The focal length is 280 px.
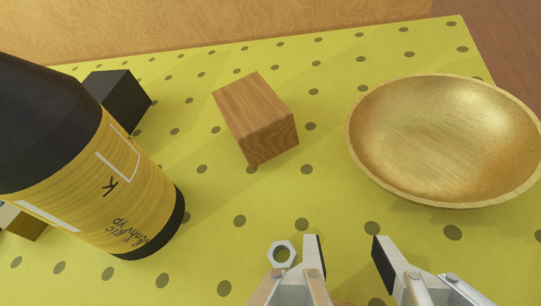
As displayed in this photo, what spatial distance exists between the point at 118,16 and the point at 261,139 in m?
0.48

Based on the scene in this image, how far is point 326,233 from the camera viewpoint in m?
0.18

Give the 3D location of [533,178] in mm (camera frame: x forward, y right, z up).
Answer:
(141, 134, -13)

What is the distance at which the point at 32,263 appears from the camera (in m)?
0.21

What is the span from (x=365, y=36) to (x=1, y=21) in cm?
70.7

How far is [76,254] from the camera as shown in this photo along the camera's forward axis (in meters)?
0.21

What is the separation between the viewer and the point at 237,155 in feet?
0.77

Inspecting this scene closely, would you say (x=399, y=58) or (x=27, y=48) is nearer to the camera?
(x=399, y=58)

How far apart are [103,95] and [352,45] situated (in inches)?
9.85

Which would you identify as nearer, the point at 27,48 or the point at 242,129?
the point at 242,129

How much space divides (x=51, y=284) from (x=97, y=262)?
0.04 m

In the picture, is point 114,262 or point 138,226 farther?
point 114,262

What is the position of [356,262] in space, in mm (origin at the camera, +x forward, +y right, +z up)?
(163, 51, -64)

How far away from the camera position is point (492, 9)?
54.19 inches

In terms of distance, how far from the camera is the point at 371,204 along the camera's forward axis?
0.18 meters

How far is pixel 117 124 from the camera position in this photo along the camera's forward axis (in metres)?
0.16

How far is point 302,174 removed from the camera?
208mm

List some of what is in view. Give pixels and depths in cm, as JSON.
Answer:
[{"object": "bowl", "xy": [444, 141], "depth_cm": 19.5}, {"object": "cube", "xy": [20, 222], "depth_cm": 21.5}, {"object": "bottle", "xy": [80, 165], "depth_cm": 13.1}, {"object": "nut", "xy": [278, 248], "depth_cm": 17.4}, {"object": "block", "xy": [256, 118], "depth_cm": 20.3}]
